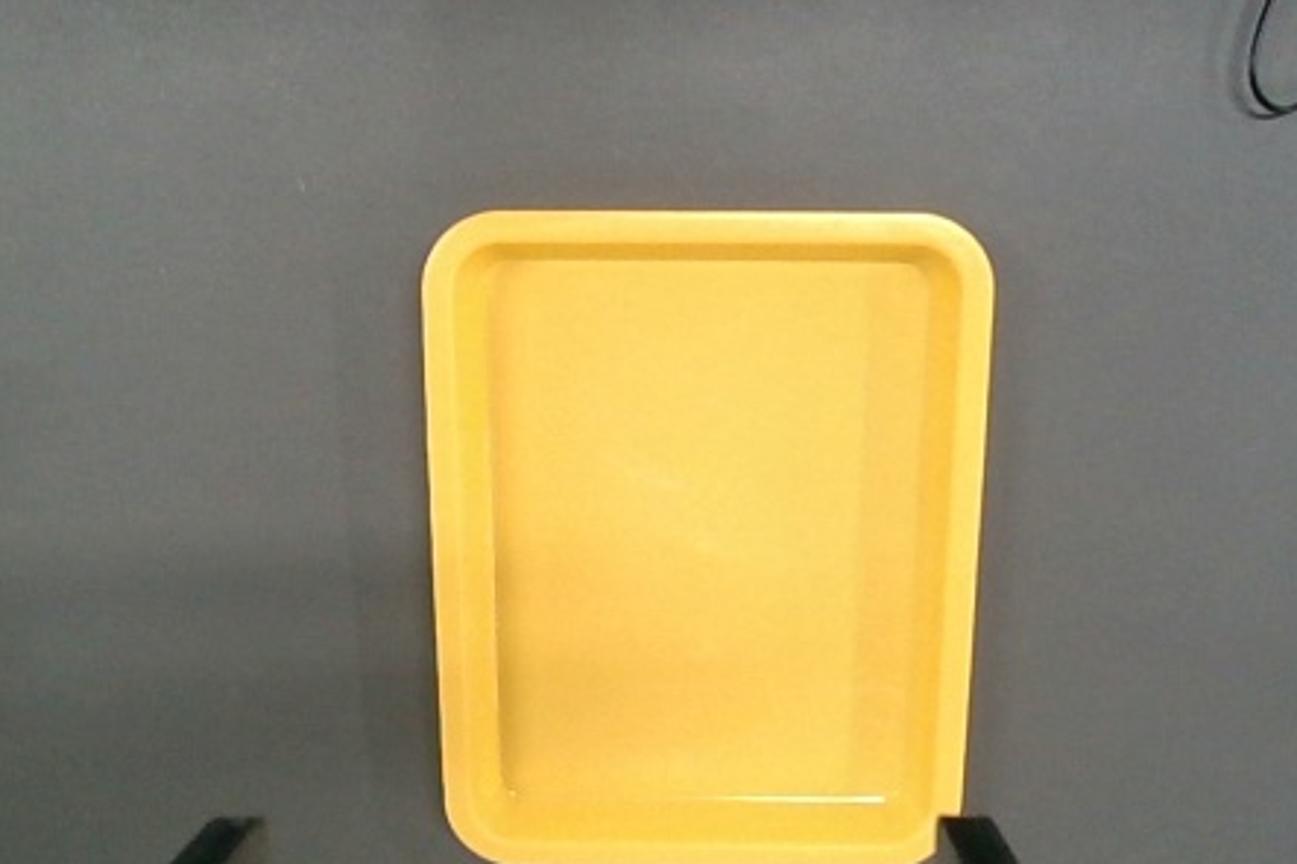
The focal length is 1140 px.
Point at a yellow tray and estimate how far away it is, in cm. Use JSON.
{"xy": [709, 423], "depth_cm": 56.1}
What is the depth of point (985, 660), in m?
0.584
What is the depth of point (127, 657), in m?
0.601
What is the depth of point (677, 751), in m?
0.599
